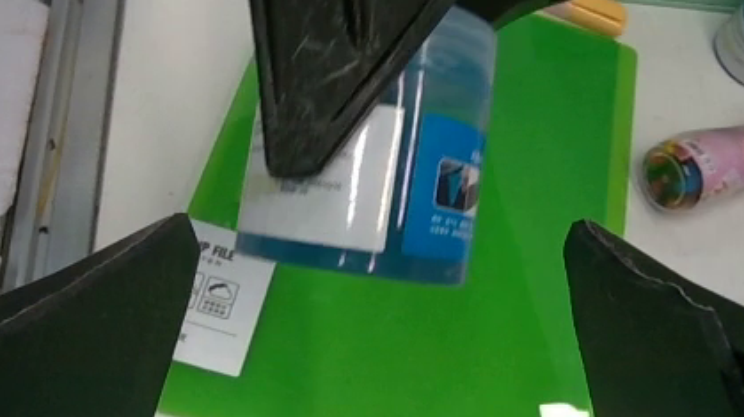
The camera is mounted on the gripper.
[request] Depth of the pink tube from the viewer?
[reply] Its depth is about 0.416m.
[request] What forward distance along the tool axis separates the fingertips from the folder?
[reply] Still 0.066m.
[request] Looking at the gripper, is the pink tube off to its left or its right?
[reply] I'm going with right.
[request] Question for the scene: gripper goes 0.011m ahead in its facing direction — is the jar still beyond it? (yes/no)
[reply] Yes.
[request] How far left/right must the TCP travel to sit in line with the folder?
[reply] Best guess: 0.015m to the right.
